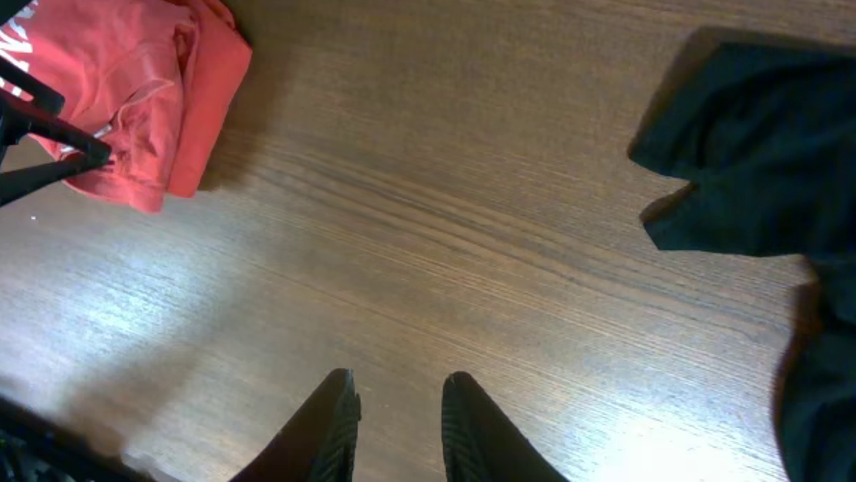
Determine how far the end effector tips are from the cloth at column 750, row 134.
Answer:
About 27.9 cm
